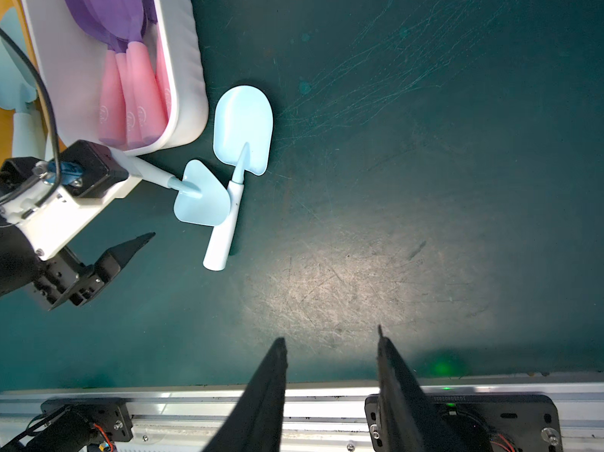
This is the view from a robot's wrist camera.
> Find how much the purple shovel at column 119, row 23 is above or below the end effector axis, per the wrist camera. Round it. Tell me briefly.
Offset is 14 cm up.
> need to line up on the white storage box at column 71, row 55, how much each way
Round it. Tell me briefly.
I'd say 29 cm left and 11 cm up.
> Tell me how far into the scene the purple shovel at column 119, row 23 sits, measured from the camera. Round it. Tell me briefly.
It's 28 cm away.
